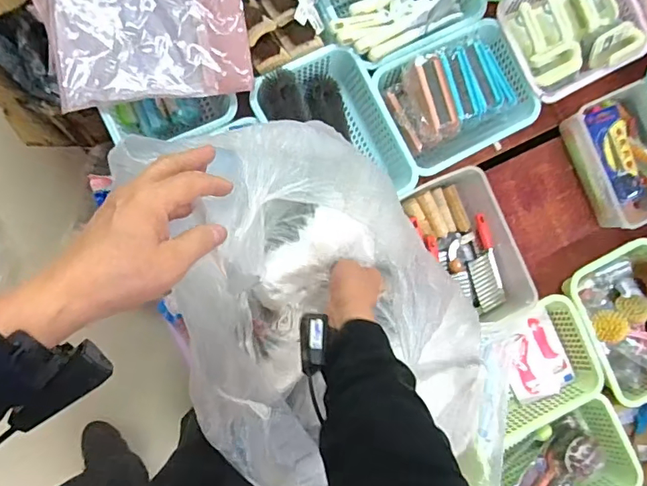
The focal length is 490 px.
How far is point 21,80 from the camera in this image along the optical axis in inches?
45.15

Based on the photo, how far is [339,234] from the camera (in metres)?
0.734

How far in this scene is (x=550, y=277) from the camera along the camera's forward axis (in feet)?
3.401

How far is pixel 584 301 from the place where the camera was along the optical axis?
3.392 feet

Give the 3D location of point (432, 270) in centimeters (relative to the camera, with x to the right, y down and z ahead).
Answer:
(12.6, 3.3, 57.0)

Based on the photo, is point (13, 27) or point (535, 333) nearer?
point (535, 333)

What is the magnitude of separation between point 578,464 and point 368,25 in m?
0.951

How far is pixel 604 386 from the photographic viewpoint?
0.992 m

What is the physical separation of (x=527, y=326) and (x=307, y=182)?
73.7cm

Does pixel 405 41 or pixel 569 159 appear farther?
pixel 569 159

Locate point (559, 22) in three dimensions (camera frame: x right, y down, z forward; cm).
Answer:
(49.8, -46.3, 105.4)

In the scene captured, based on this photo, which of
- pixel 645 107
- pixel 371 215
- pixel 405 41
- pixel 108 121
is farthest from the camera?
pixel 645 107

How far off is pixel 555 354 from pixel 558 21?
70.0 centimetres

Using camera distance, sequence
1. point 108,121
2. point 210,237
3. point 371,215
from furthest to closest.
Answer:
point 108,121
point 371,215
point 210,237

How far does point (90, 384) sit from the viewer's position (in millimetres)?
353

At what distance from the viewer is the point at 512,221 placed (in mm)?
1033

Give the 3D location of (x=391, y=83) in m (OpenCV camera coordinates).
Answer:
(0.132, -0.306, 0.961)

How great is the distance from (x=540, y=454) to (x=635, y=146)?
70.6cm

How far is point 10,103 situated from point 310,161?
3.108 ft

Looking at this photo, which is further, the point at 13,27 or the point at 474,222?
the point at 13,27

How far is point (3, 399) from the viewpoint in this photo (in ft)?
1.055

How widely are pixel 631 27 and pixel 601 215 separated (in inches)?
15.82

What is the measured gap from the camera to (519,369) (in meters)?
1.008
